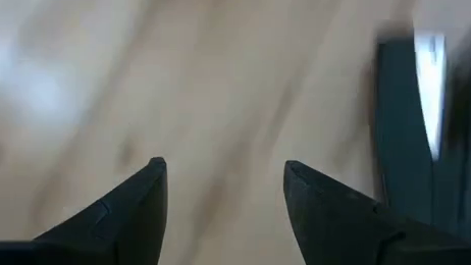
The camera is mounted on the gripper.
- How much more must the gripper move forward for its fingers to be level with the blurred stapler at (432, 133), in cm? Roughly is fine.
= 5
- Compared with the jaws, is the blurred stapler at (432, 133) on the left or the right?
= right
